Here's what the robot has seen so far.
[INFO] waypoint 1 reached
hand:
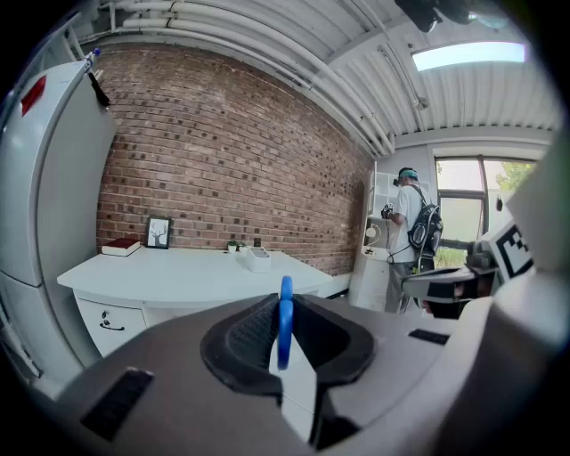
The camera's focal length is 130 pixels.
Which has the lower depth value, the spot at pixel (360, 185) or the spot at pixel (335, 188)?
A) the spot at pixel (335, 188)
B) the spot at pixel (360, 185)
A)
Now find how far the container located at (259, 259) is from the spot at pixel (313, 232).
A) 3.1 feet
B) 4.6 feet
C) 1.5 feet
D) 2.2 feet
A)
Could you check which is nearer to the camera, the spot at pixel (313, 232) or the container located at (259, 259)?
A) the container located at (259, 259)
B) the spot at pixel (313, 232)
A)
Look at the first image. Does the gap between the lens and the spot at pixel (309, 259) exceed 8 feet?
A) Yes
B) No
B)
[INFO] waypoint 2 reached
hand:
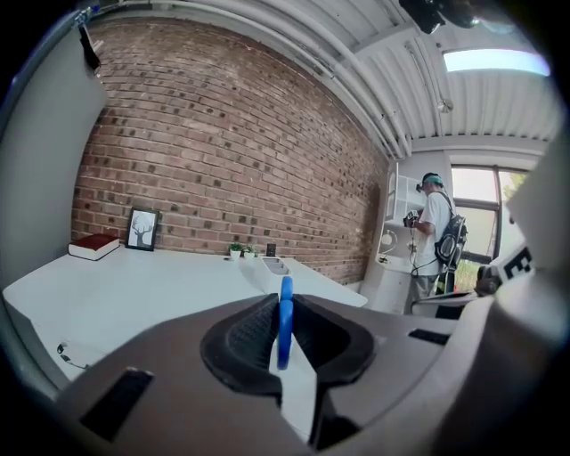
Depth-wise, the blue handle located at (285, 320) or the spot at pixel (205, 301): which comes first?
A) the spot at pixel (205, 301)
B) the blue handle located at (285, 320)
B)
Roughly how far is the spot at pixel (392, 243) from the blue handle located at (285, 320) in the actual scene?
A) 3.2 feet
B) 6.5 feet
B)
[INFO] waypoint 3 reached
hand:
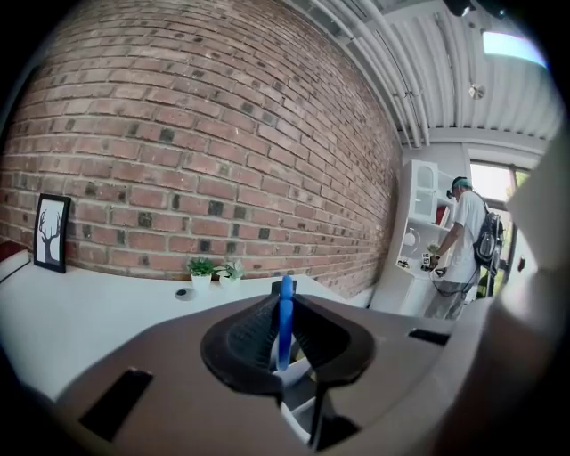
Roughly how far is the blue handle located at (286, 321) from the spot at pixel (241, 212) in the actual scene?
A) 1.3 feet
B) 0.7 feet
A)
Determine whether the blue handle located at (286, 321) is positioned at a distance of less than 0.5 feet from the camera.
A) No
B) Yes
B)
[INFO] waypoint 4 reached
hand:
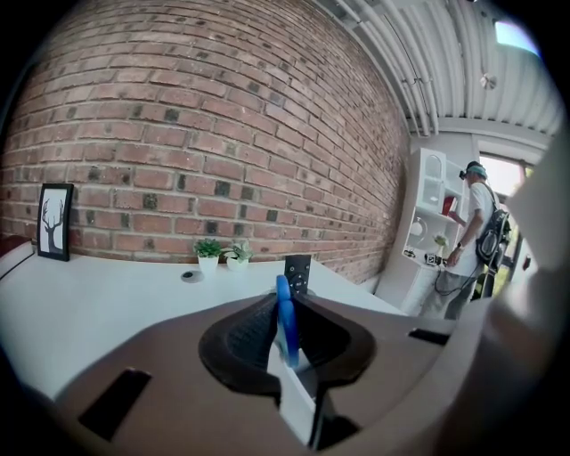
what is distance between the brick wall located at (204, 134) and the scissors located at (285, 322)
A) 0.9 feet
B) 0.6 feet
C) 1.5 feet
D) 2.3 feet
C)
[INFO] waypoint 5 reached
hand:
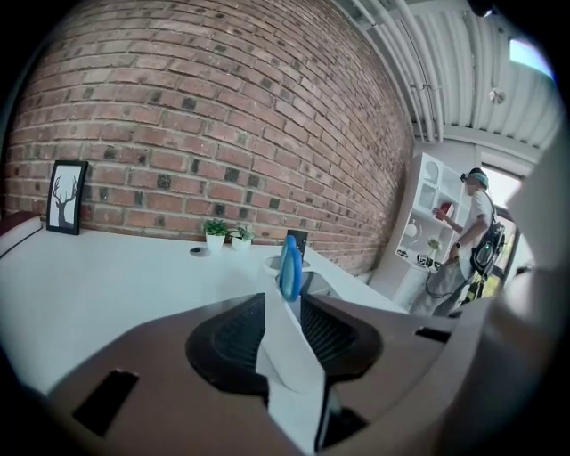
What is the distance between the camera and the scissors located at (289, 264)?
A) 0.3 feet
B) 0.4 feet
B)
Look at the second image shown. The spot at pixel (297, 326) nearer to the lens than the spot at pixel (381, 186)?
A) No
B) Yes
B)
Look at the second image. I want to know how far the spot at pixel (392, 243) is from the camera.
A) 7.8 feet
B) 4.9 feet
B)
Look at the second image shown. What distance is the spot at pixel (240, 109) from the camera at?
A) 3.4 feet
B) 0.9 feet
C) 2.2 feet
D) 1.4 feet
C)
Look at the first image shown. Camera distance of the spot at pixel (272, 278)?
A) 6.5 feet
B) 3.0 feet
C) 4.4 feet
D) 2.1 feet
D)
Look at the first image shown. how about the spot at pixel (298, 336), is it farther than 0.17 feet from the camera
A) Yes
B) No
A)
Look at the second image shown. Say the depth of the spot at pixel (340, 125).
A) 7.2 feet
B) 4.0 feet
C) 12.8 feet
B)
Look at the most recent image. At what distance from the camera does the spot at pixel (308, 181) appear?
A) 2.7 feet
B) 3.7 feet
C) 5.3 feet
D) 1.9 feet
D)
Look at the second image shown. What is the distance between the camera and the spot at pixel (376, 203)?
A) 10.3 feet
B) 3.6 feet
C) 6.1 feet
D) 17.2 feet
C)
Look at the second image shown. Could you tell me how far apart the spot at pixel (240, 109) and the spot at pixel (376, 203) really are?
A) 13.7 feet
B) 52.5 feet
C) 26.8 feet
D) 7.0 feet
D)
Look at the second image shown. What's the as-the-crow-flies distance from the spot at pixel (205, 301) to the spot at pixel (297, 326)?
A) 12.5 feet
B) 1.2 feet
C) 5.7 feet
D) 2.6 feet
B)
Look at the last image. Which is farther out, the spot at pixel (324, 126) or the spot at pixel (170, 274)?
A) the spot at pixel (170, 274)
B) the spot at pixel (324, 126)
B)
